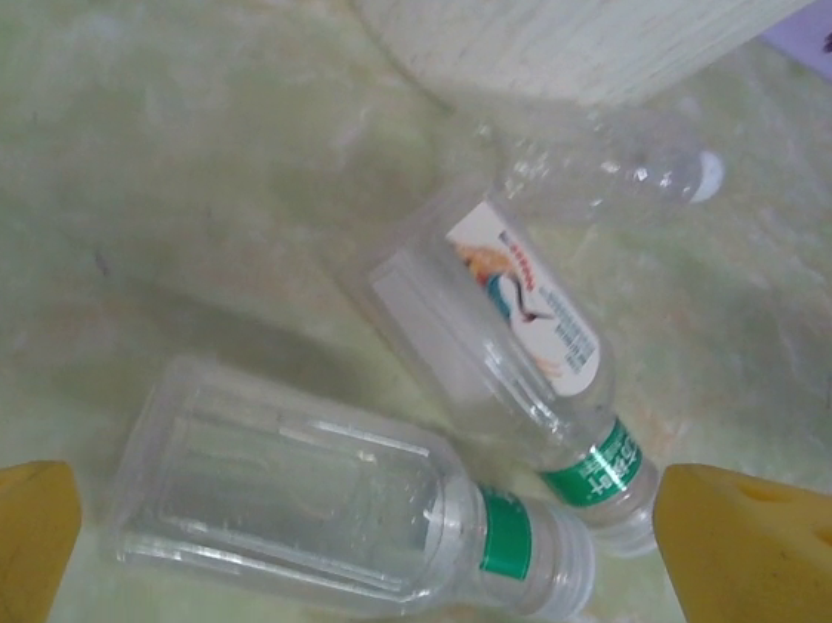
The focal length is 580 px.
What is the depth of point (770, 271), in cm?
38.5
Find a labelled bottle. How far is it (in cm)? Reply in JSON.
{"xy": [462, 293], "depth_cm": 20.0}
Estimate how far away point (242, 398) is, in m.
0.17
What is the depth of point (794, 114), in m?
0.47
